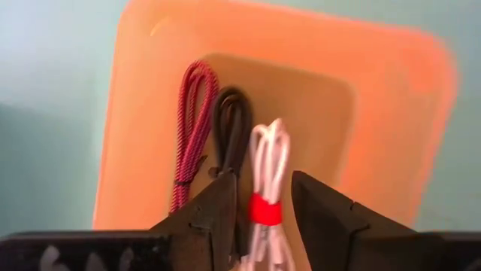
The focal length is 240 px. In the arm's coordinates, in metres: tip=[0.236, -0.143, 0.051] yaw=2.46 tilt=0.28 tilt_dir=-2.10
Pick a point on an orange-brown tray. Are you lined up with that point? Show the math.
Orange-brown tray: pixel (391, 129)
Going straight down, the gripper lands at: (261, 158)
Error right in the picture ~ 0.089 m
Error up in the picture ~ 0.021 m
Picture right, in the arm's axes = (cos(yaw), sin(yaw)) = (cos(2.46), sin(2.46)) = (-0.777, 0.630)
Picture up, in the arm's axes = (-sin(yaw), cos(yaw)) = (-0.630, -0.777)
Move = error right * picture right + error up * picture up = 0.089 * (-0.777, 0.630) + 0.021 * (-0.630, -0.777) = (-0.082, 0.040) m
Goal = tip + move = (0.236, -0.143) + (-0.082, 0.040) = (0.154, -0.103) m
Length of the move = sqrt((-0.082)**2 + 0.040**2) = 0.091 m
Lined up (within 0.02 m)? 0.091 >= 0.02, so no
